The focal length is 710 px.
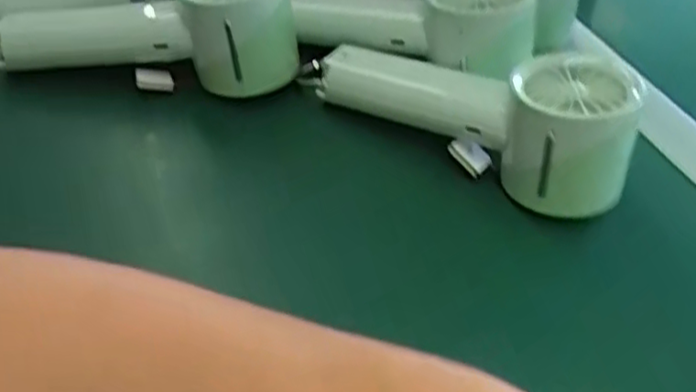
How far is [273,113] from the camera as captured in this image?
1.360 ft

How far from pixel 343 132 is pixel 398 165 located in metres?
0.04

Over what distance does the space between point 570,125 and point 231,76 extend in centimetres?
18.3

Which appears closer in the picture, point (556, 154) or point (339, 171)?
point (556, 154)

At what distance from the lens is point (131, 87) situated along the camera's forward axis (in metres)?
0.43

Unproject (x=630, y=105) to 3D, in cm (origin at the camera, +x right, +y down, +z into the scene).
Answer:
(13.0, -4.1, 32.7)

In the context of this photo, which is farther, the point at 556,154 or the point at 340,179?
the point at 340,179

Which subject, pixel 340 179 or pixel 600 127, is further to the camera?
pixel 340 179

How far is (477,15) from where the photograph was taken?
1.273 ft

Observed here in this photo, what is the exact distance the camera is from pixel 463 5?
0.39 metres

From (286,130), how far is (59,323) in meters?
0.21

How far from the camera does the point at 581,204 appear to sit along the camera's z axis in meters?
0.36

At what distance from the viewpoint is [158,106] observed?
40.9 centimetres

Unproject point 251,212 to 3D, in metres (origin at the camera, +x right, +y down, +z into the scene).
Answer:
(-0.059, 0.010, 0.434)

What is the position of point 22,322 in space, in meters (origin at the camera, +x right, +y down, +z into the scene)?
(-0.103, 0.040, 0.226)

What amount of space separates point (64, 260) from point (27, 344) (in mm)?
28

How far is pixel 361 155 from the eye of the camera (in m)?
0.41

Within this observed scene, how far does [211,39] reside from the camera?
0.39m

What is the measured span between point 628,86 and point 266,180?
0.658 feet

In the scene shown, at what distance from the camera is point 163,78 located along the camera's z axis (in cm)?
40.8

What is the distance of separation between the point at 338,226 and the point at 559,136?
0.16m
